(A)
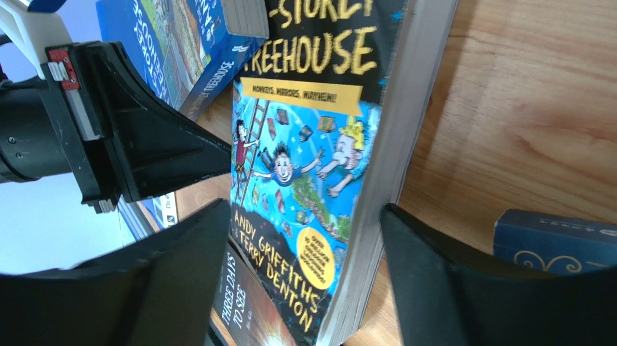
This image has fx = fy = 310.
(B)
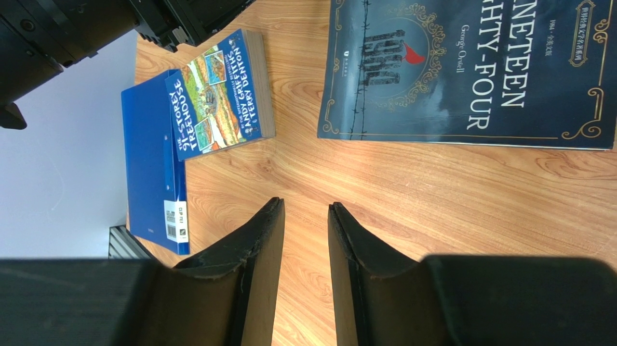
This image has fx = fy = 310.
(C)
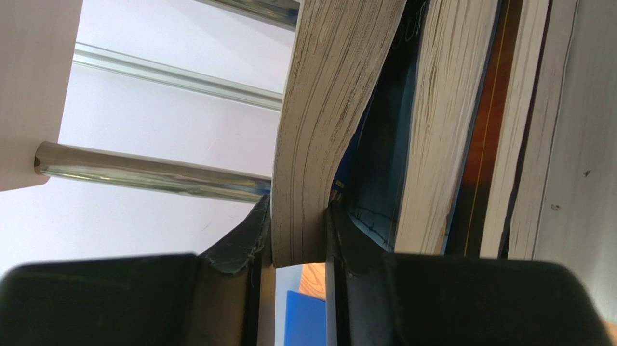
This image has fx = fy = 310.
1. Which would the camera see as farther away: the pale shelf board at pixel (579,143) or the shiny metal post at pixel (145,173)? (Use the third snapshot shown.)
the shiny metal post
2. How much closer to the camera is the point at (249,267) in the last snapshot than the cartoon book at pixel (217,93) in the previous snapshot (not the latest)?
33.8 cm
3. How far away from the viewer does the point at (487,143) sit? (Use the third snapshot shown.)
~13.4 cm
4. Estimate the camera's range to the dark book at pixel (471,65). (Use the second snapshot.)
~22.5 cm
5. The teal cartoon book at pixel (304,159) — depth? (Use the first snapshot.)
~16.1 cm
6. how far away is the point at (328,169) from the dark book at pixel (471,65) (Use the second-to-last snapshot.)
~16.6 cm
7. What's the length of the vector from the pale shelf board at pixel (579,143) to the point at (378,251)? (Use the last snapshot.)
~13.1 cm
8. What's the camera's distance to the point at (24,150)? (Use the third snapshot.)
~20.3 cm
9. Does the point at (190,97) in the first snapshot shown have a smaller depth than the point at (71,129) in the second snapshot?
yes
